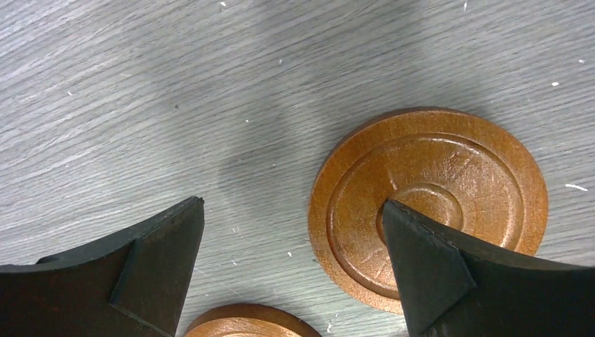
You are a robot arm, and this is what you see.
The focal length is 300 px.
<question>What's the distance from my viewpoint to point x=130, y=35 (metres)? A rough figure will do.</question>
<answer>It's about 0.14 metres away.</answer>
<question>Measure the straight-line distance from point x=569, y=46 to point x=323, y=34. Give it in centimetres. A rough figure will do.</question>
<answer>Around 10 centimetres, point to point.</answer>
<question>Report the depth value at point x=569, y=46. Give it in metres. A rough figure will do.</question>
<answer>Maybe 0.12 metres.</answer>
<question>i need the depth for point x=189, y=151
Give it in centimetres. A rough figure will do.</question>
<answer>Depth: 16 centimetres.</answer>
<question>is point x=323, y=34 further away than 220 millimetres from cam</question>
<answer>no</answer>
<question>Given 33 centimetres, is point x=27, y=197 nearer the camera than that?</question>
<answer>yes</answer>
